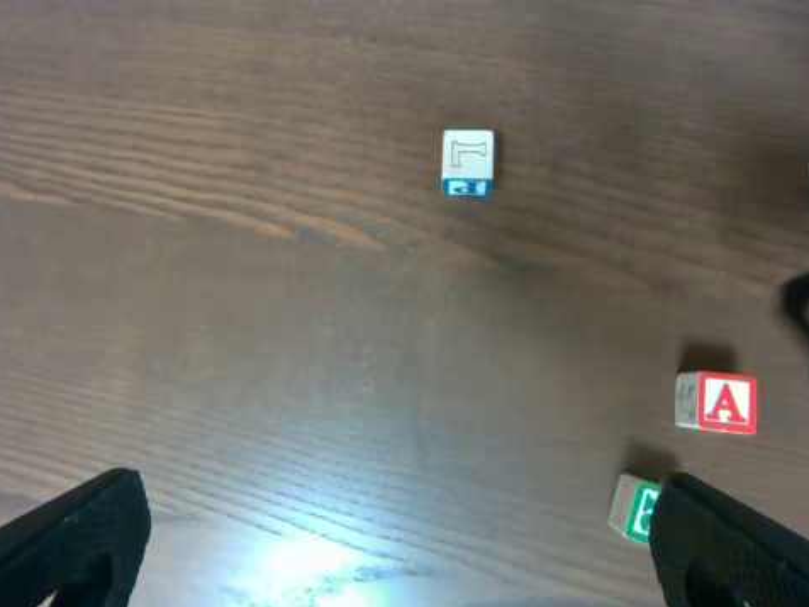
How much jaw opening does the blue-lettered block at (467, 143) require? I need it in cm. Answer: About 2.8 cm
